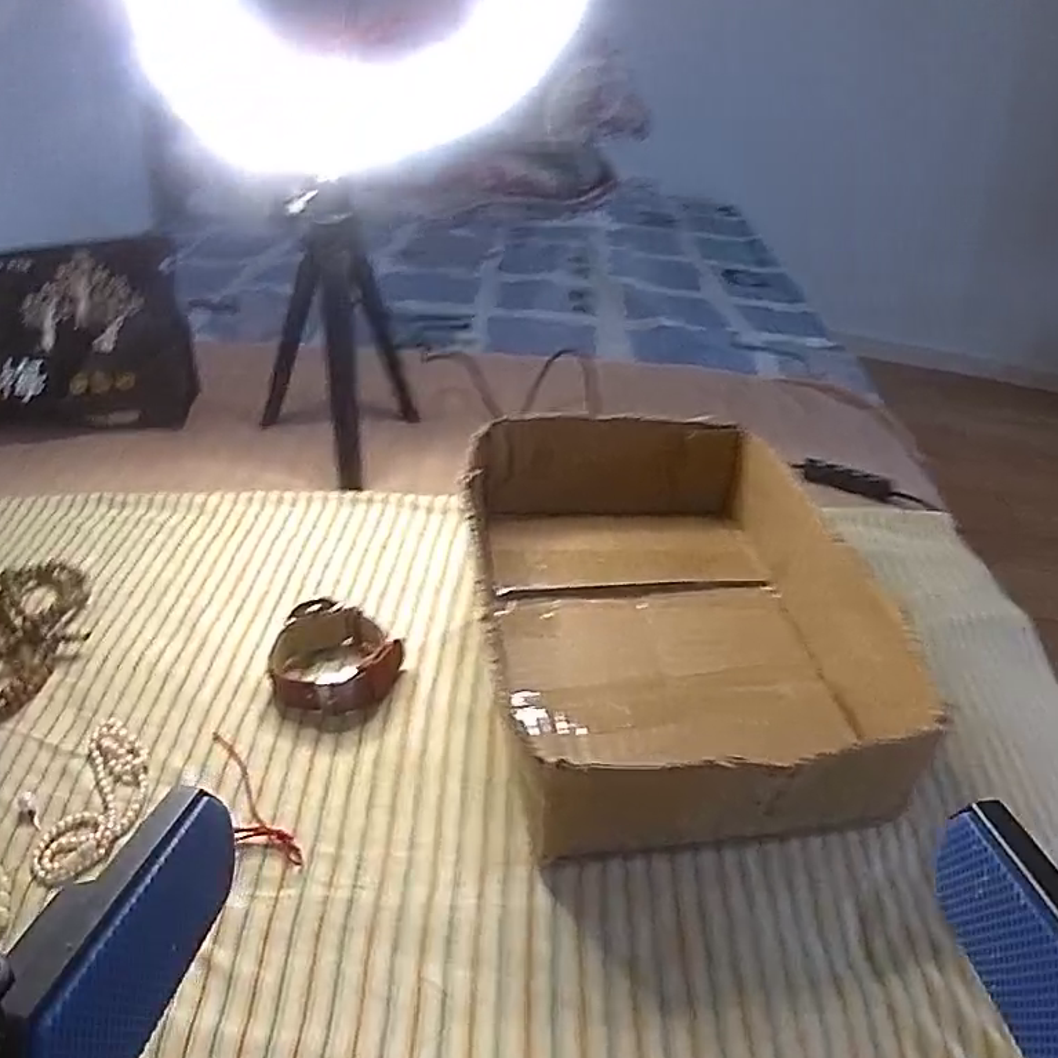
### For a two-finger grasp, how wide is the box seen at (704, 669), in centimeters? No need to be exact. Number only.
19

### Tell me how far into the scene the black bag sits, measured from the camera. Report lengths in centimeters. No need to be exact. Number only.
54

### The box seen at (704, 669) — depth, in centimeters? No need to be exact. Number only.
41

